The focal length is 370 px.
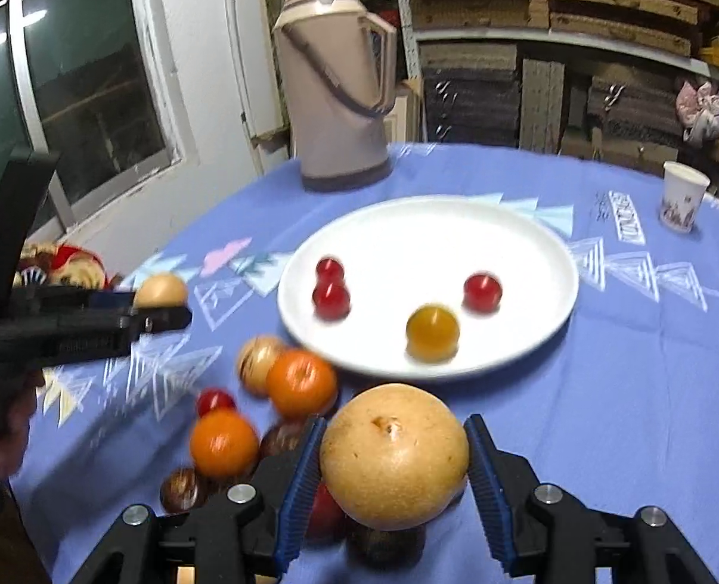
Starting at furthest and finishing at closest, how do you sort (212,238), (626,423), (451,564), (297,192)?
(297,192) → (212,238) → (626,423) → (451,564)

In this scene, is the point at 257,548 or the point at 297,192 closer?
the point at 257,548

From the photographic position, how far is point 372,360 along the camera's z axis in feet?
0.87

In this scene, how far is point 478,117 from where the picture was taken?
4.290 ft

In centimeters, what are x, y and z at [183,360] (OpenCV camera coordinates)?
(-16.7, 6.0, 31.5)

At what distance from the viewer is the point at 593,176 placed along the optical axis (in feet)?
1.71

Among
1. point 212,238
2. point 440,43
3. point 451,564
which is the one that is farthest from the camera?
point 440,43

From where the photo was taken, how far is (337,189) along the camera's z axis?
585 millimetres

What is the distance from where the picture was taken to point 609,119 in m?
1.00

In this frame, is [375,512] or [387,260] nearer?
[375,512]

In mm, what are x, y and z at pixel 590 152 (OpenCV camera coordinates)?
(846, -555, 1112)

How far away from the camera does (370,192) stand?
0.56 meters

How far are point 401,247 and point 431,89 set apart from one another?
1259 millimetres

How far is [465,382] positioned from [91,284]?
2.668ft

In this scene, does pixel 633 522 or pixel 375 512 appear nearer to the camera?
pixel 633 522

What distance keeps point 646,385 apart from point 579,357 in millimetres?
59

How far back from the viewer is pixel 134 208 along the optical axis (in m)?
1.20

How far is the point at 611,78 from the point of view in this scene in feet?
3.07

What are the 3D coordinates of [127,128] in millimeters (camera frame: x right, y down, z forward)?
(-976, -707, 1196)

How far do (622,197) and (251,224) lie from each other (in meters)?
0.57

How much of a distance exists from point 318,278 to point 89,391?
0.28m

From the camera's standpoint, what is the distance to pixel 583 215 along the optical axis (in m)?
0.41

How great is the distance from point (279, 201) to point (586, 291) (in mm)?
486
